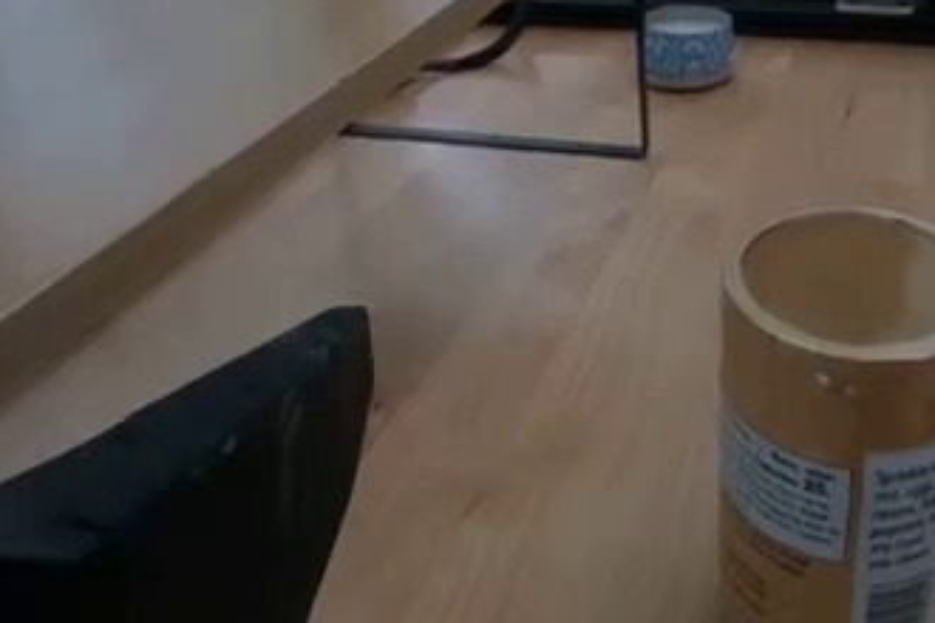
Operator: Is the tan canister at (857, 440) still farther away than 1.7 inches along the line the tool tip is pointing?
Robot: yes
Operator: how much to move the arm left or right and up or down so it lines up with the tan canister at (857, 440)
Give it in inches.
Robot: right: 1.8 inches, down: 2.2 inches
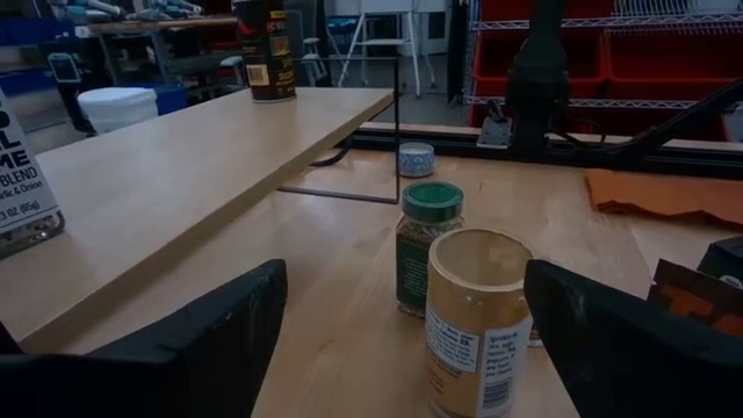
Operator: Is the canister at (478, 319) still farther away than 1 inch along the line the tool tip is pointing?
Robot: yes
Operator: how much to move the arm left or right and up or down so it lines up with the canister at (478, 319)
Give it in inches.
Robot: right: 1.7 inches, down: 2.3 inches
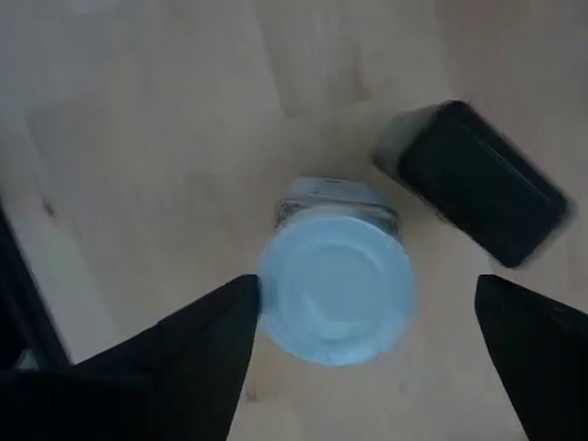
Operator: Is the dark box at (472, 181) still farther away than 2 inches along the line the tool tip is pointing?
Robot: no
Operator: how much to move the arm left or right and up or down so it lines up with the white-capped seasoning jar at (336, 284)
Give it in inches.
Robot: left: 0.4 inches, up: 0.2 inches
